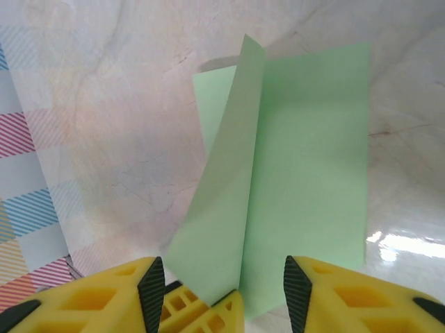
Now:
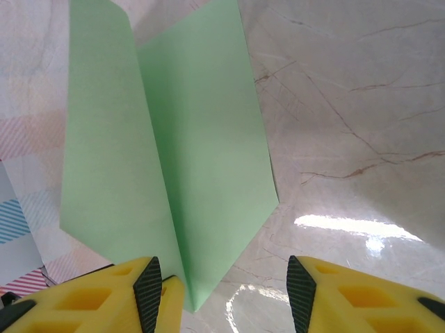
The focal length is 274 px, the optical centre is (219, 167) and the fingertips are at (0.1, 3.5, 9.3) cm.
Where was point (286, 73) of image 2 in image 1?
[414, 134]
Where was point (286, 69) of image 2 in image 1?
[416, 130]
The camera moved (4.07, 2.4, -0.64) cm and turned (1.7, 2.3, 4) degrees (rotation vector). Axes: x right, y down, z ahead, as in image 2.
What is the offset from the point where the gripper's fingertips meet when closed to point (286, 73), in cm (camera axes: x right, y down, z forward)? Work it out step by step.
Same point in image 1: (414, 134)
Lens distortion: small
With the camera's turn undone = (414, 134) rotated by (-1.7, -2.3, -4) degrees = (395, 130)
Parallax in x = 395 − 286 = 109 px
Pixels from centre = 395 − 219 = 176 px
Depth = (focal length × move right − pixels from centre × move ahead) / parallax = (274 × 4.07 − 176 × (-0.64)) / 109 = (1115.18 − (-112.64)) / 109 = 1227.82 / 109 = 11.3 cm
Right of the camera = (x − centre x) × depth / focal length = (286 − 219) × 11.3 / 274 = 2.8 cm
Down from the camera = (y − centre y) × depth / focal length = (73 − 167) × 11.3 / 274 = -3.9 cm
From the fingertips = (right, down, depth) − fingertips = (2.8, -3.9, 11.3) − (0.1, 3.5, 9.3) = (2.7, -7.4, 2.0) cm
Is that point where the fingertips would close? no
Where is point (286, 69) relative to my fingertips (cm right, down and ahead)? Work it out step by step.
Same point in image 1: (416, 130)
Lens distortion: small
With the camera's turn undone = (416, 130) rotated by (-1.7, -2.3, -4) degrees = (396, 126)
Parallax in x = 396 − 286 = 110 px
Pixels from centre = 396 − 219 = 177 px
Depth = (focal length × move right − pixels from centre × move ahead) / parallax = (274 × 4.07 − 177 × (-0.64)) / 110 = (1115.18 − (-113.28)) / 110 = 1228.46 / 110 = 11.2 cm
Right of the camera = (x − centre x) × depth / focal length = (286 − 219) × 11.2 / 274 = 2.7 cm
Down from the camera = (y − centre y) × depth / focal length = (69 − 167) × 11.2 / 274 = -4.0 cm
From the fingertips = (right, down, depth) − fingertips = (2.7, -4.0, 11.2) − (0.1, 3.5, 9.3) = (2.6, -7.5, 1.9) cm
Is that point where the fingertips would close? no
